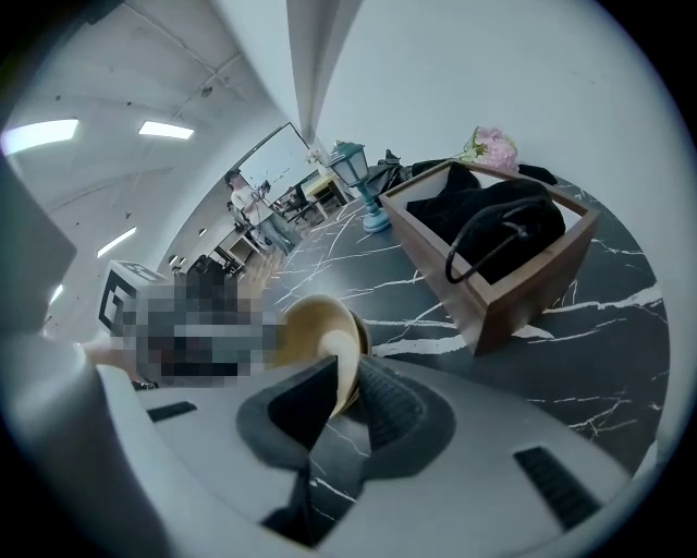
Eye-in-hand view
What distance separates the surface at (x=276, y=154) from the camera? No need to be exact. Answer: About 2.14 m
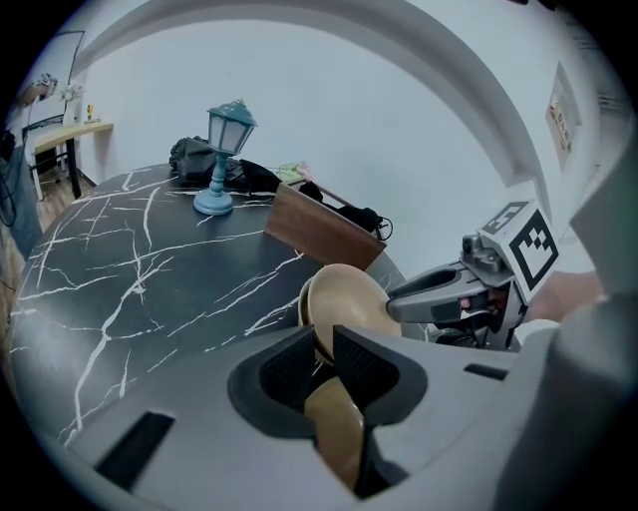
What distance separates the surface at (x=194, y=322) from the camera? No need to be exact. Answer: About 0.11 m
